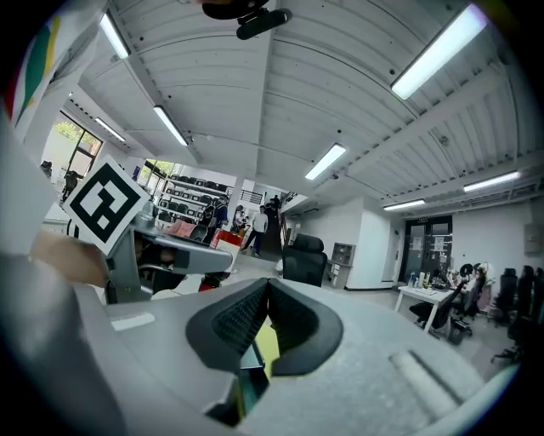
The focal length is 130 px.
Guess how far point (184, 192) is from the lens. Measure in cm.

318.8

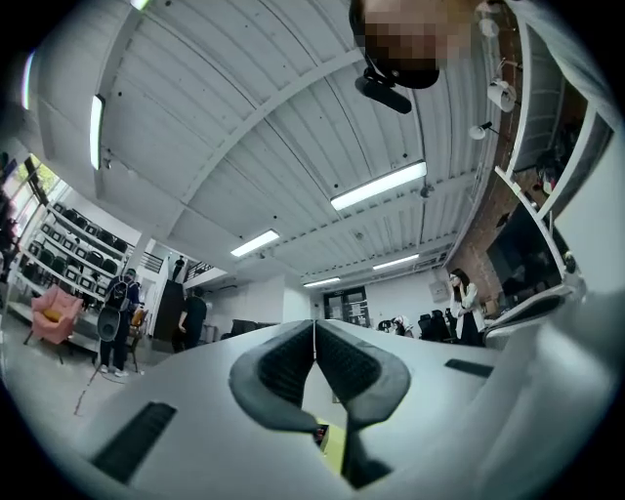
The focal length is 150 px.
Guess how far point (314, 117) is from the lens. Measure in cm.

119.0

